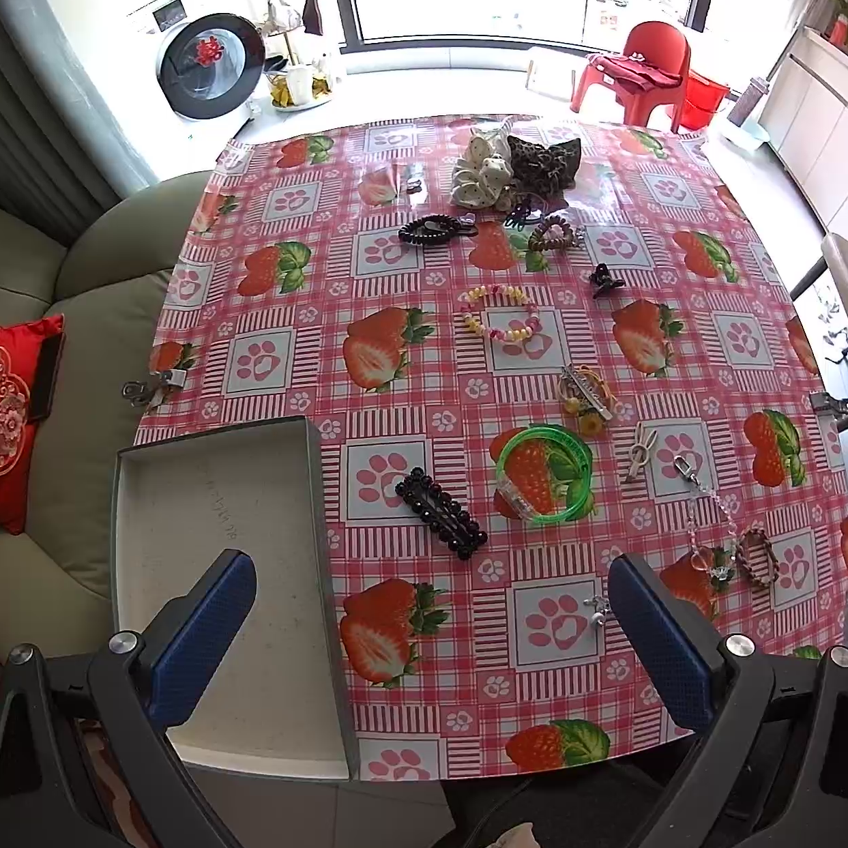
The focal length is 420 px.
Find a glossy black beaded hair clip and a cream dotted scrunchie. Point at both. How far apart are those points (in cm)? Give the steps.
Glossy black beaded hair clip: at (440, 513), depth ≈ 31.5 cm
Cream dotted scrunchie: at (483, 172), depth ≈ 39.5 cm
Gap in the image plane ≈ 34.9 cm
Depth gap = 39.5 - 31.5 = 8.0 cm
Total distance = sqrt(gap in the image plane^2 + depth gap^2) = sqrt(34.9^2 + 8.0^2) = 35.8 cm
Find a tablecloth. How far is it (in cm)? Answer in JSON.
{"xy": [684, 288], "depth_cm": 37.5}
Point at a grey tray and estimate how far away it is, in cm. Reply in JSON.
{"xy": [316, 513], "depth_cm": 30.1}
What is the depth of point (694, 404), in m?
0.335
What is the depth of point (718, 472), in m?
0.312
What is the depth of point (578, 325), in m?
0.368
